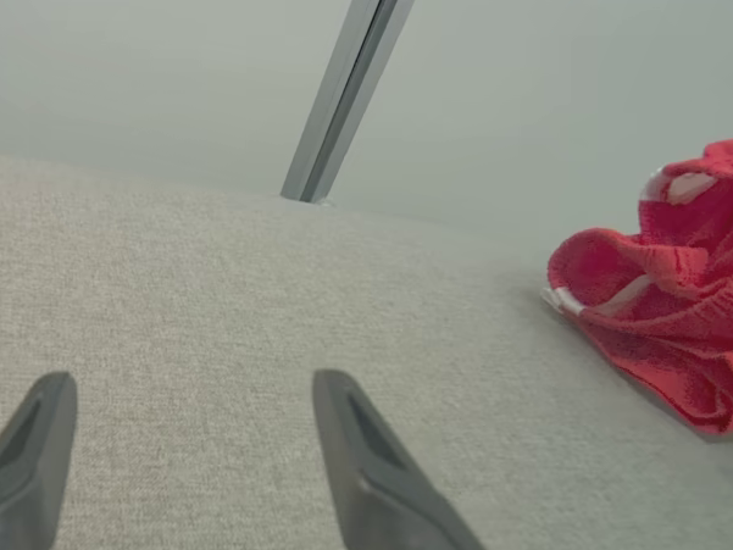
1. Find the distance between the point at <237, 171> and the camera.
0.664m
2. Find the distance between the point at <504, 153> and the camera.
0.813m
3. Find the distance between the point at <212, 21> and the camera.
0.558m
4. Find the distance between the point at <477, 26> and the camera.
0.692m
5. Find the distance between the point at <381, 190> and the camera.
0.776m
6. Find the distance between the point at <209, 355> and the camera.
0.216m
